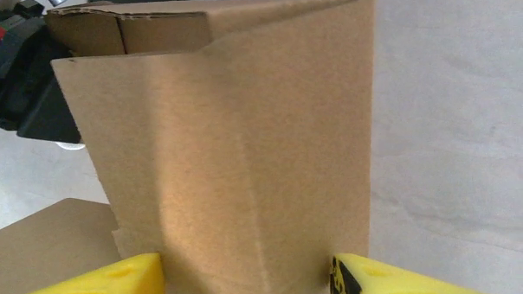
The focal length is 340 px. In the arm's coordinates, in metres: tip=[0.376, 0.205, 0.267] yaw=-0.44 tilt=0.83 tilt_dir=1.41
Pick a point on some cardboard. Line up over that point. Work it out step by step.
Cardboard: pixel (225, 130)
Going straight down, the gripper lands at: (247, 271)
Offset right in the image ≈ 0.007 m, after correcting for the viewing angle (in raw pixels, the point is left of the landing spot)
Offset up in the image ≈ 0.028 m
Image right, in the arm's axes = (cos(yaw), sin(yaw)) = (cos(-0.44), sin(-0.44)) = (0.905, -0.426)
Image up, in the arm's axes = (-sin(yaw), cos(yaw)) = (0.426, 0.905)
Move = offset right × image right + offset up × image up = 0.007 × (0.905, -0.426) + 0.028 × (0.426, 0.905) = (0.018, 0.022) m
Goal = tip + move = (0.376, 0.205) + (0.018, 0.022) = (0.394, 0.227) m
Length of the move = √(0.018² + 0.022²) = 0.028 m
Lined up before moving (within 0.02 m)? 0.028 ≥ 0.02, so no
